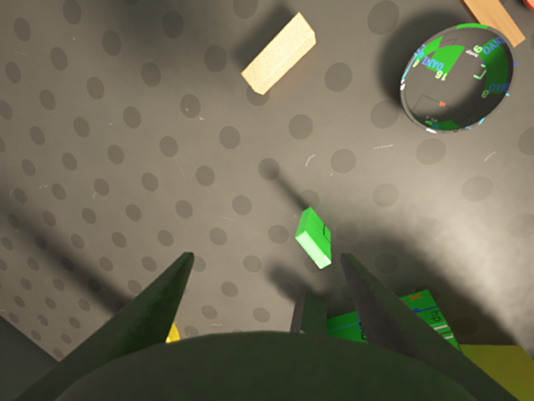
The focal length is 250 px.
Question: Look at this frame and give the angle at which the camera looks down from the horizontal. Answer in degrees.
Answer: 68°.

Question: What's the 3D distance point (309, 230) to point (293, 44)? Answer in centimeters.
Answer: 13.8 cm.

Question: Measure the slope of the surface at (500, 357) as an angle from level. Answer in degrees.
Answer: 90°.

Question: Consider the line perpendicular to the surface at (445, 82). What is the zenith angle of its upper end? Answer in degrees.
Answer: 0°.

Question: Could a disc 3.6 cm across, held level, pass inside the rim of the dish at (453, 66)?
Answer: Yes.

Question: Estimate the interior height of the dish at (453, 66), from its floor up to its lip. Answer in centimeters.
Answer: 1.7 cm.

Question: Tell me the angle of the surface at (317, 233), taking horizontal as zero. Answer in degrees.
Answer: 90°.

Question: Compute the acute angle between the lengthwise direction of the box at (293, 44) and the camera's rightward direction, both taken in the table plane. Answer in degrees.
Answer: 40°.

